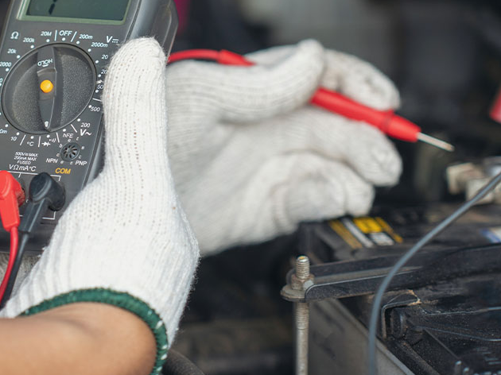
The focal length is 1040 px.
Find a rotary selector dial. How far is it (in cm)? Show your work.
Location: (48, 88)
Edges: (9, 121), (88, 56)
Size in the image = √((88 − 9)² + (121 − 56)²) = 102 px
True size ≈ 4.9 cm
Depth = focal length × true size / size in the image = 1040 × 4.9 / 102 = 50.0 cm
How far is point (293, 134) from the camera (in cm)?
61.2
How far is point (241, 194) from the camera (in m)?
0.618
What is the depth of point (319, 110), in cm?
60.7
